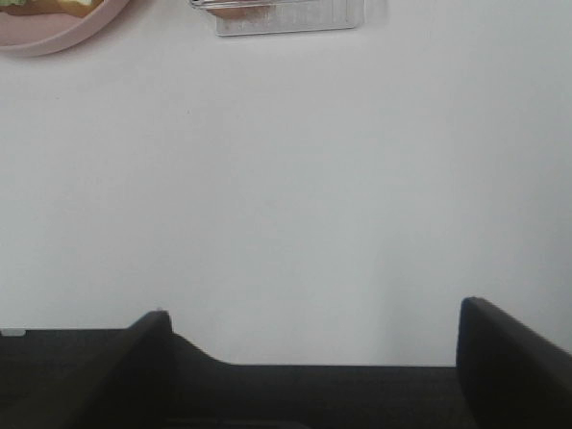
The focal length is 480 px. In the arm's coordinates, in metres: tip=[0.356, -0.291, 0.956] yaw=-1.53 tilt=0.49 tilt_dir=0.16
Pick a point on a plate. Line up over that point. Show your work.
Plate: at (39, 34)
Spot straight below the gripper: (318, 295)
Offset right in the picture ≈ -0.234 m
Offset up in the picture ≈ 0.212 m
Picture right, in the arm's axes = (cos(yaw), sin(yaw)) = (cos(-1.53), sin(-1.53)) = (0.041, -0.999)
Picture up, in the arm's axes = (-sin(yaw), cos(yaw)) = (0.999, 0.041)
Move = offset right × picture right + offset up × picture up = -0.234 × (0.041, -0.999) + 0.212 × (0.999, 0.041) = (0.202, 0.242) m
Goal = tip + move = (0.356, -0.291) + (0.202, 0.242) = (0.558, -0.049) m
Length of the move = √(0.202² + 0.242²) = 0.315 m
Lined up already (within 0.02 m)? 0.315 ≥ 0.02, so no
